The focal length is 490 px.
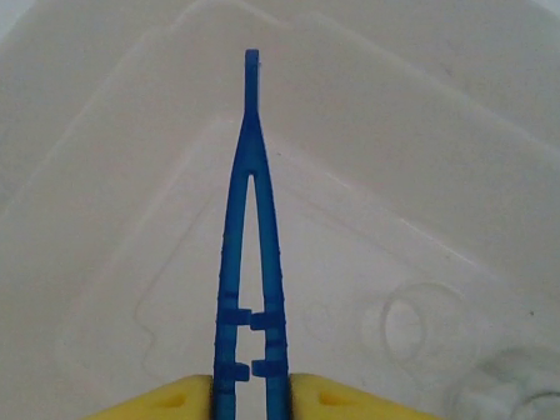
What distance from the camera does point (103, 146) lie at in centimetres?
21.0

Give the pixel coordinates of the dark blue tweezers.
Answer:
(251, 238)

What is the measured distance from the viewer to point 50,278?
0.23 meters

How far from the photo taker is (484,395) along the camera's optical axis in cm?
28.9

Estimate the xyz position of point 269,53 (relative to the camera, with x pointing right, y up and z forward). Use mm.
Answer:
(-5, 76, 239)

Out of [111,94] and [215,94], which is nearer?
[111,94]

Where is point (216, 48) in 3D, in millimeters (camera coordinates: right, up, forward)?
(-31, 79, 240)

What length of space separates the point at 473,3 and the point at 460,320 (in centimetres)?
19.5

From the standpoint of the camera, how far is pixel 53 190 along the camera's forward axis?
19.1 centimetres

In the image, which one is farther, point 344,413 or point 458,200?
point 458,200

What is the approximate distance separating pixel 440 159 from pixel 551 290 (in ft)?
0.39

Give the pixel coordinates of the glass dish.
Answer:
[535, 406]

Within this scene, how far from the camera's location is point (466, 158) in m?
0.23

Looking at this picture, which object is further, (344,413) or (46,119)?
(46,119)

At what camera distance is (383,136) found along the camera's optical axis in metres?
0.25

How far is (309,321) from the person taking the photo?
289mm

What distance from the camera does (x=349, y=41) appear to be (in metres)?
0.21

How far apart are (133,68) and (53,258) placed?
0.315ft

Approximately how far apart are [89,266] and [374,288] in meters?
0.17
